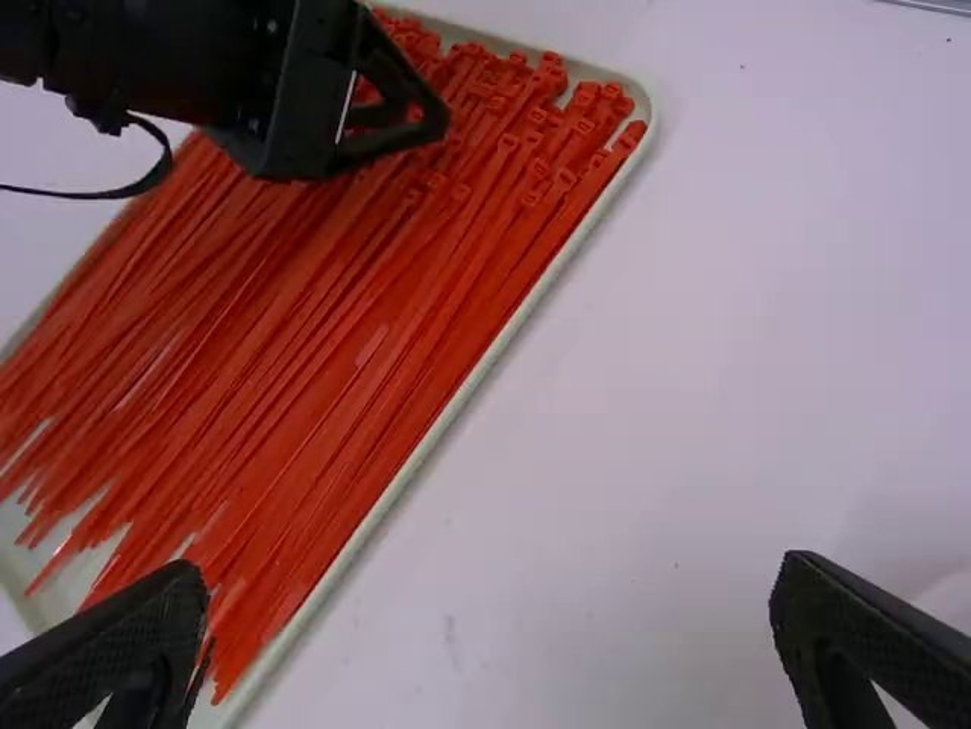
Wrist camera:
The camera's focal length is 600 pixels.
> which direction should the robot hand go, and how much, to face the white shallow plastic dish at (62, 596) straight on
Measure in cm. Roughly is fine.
20cm to the left, 15cm down
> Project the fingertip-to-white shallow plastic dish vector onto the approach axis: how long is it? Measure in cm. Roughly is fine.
roughly 14cm
